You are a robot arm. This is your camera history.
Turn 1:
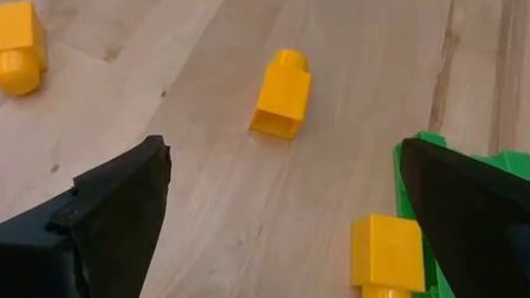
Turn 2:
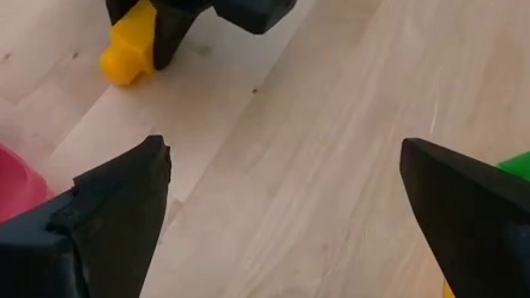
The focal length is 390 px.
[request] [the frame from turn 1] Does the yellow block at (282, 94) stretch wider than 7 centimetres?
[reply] no
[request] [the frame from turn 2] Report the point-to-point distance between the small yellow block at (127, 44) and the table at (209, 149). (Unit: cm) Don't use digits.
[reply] nine centimetres
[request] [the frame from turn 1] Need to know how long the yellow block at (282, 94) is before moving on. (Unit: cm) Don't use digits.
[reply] six centimetres
